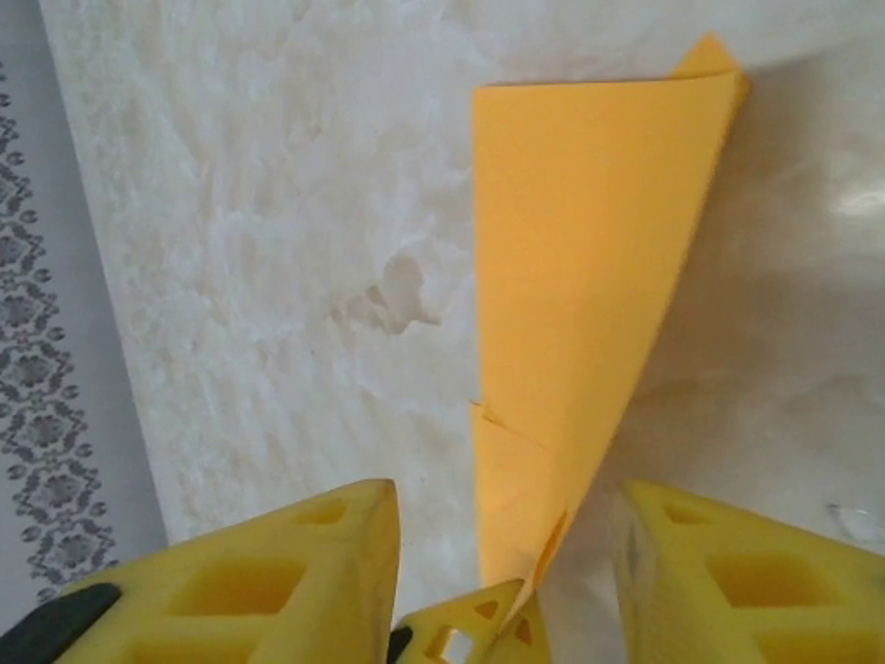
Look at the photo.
Query: How far in front of the end effector tip, along its axis, is the paper at pixel (x=592, y=172)?
[A] 2.2 inches [B] 8.5 inches [C] 5.4 inches [D] 3.5 inches
Result: D
Query: In tool terms, how much left/right and up/down until the tool tip points at the paper at pixel (x=592, y=172)?
[A] left 0.8 inches; up 0.8 inches [B] right 0.8 inches; up 0.8 inches
Result: B
